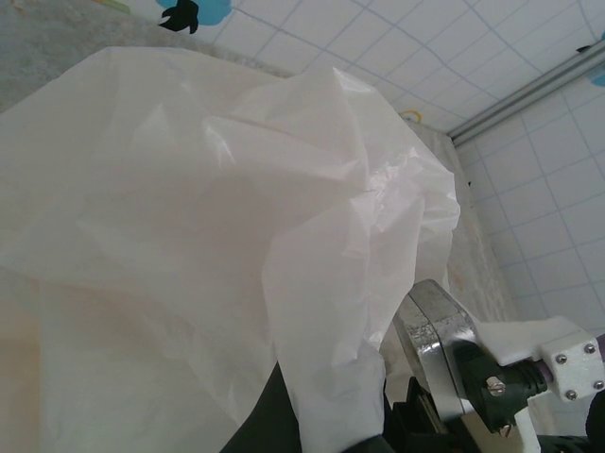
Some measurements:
Prompt: Range to point (x=577, y=21)? In cm, please. Answer in a sentence.
Response: From the viewpoint of this photo, point (x=577, y=21) is 56.8 cm away.

Prompt: closer one? point (x=188, y=343) / point (x=464, y=297)
Answer in a sentence.
Response: Comparing point (x=188, y=343) with point (x=464, y=297), the nearer to the camera is point (x=188, y=343).

Prompt: Say the depth of point (x=22, y=349). In cm, please. Answer in a sentence.
Response: The estimated depth of point (x=22, y=349) from the camera is 21.9 cm.

Prompt: If you stretched a string from point (x=453, y=354) straight to point (x=475, y=297), how long would it be? In cm, please. Answer in a sentence.
Response: distance from point (x=453, y=354) to point (x=475, y=297) is roughly 52.8 cm

